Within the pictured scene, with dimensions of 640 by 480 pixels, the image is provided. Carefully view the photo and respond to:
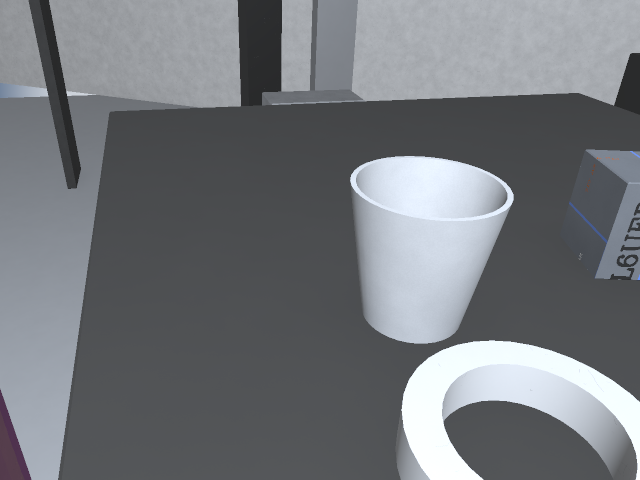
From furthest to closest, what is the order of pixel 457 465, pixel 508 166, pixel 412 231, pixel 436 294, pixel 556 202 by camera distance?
pixel 508 166 > pixel 556 202 > pixel 436 294 > pixel 412 231 > pixel 457 465

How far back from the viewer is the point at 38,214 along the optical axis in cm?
244.4

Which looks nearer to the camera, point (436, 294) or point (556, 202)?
point (436, 294)

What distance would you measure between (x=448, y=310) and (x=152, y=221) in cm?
24.3

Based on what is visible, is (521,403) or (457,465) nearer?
(457,465)

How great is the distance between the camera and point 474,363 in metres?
0.252

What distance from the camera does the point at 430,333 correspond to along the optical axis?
11.64 inches

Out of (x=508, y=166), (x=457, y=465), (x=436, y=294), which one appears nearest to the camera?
(x=457, y=465)

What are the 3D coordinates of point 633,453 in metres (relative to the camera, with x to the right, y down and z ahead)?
(0.125, 0.085, 0.212)

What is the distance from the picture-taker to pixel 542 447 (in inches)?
9.47

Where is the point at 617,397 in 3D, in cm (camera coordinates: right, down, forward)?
(13.2, 7.0, 23.7)

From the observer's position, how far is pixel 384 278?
281mm

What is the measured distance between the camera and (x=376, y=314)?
0.302 metres

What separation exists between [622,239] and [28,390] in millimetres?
1608

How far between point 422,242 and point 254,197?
23.3cm

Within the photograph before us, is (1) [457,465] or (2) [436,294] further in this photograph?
(2) [436,294]

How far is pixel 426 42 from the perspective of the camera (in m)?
3.423

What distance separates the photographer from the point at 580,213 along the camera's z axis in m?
0.389

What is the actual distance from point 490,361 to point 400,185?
12.0 cm

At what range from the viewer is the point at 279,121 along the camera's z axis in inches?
25.86

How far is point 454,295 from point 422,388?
0.207 ft

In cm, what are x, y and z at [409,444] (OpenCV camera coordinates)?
(3.5, 8.1, 21.0)

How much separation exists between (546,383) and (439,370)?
0.173 feet
